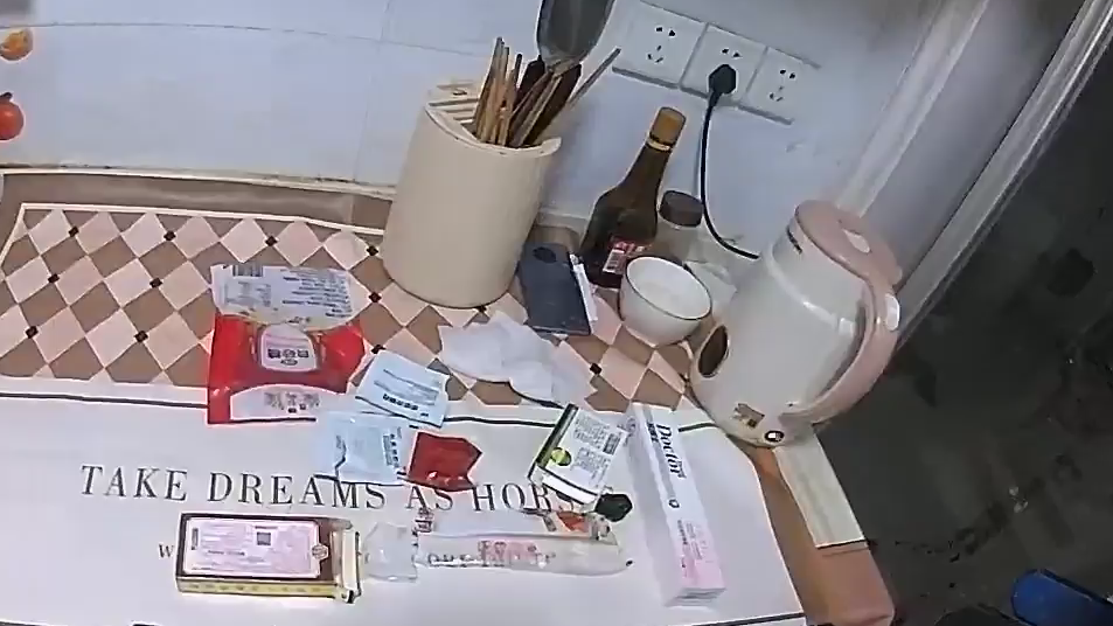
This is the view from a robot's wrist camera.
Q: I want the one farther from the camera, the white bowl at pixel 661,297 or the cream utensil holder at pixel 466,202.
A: the white bowl
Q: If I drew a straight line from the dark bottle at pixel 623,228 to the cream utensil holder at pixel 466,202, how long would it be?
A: 0.233 m
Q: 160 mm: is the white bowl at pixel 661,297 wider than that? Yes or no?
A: no
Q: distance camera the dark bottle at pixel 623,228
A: 0.841 m
